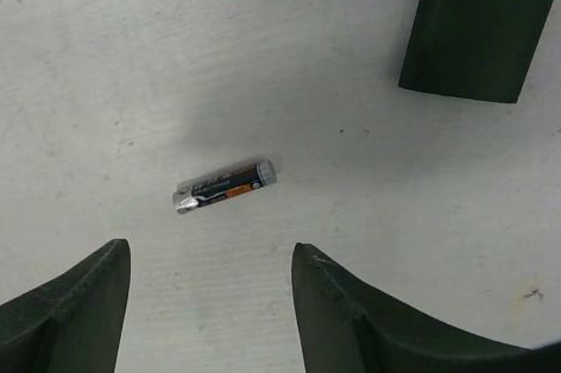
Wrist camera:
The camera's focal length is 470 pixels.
Work out how far the gripper fingertips are from the dark battery. (Unit: centimeters) Digits only.
4.4
